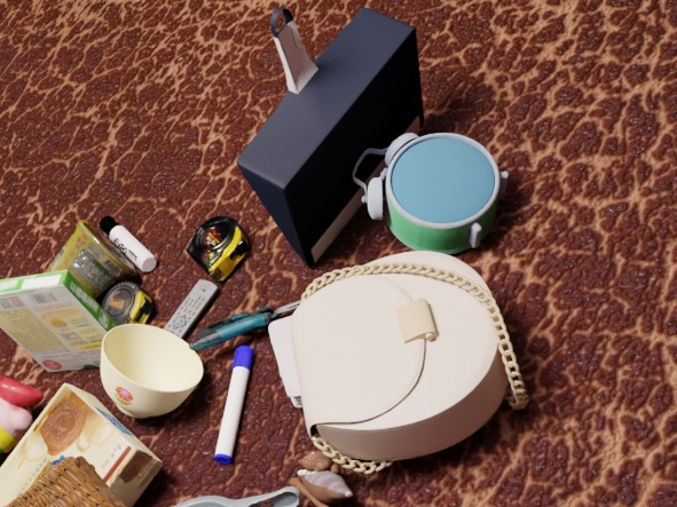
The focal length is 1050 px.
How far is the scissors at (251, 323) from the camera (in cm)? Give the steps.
Edges: (190, 342), (298, 306)
Actual size across the line of sight ≈ 13.1 cm
Size in the image = √((298 − 190)² + (342 − 306)²) = 114 px
Distance from the camera = focal length × actual size ÷ size in the image = 1050 × 13.1 ÷ 114 = 120.7 cm
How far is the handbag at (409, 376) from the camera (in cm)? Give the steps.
Edges: (301, 397), (506, 325)
Actual size across the line of sight ≈ 21.8 cm
Size in the image = √((506 − 301)² + (397 − 325)²) = 217 px
Distance from the camera = focal length × actual size ÷ size in the image = 1050 × 21.8 ÷ 217 = 105.5 cm
